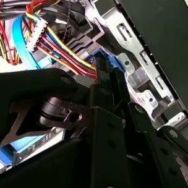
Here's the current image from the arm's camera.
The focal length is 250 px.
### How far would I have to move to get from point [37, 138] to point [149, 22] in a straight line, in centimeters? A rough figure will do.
12 centimeters

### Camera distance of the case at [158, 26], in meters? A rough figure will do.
0.16 meters

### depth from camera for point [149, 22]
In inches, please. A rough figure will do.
6 inches

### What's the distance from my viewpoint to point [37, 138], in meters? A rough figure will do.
0.19 meters

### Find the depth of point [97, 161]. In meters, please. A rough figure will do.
0.07 meters

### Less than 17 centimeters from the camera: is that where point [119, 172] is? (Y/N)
Y

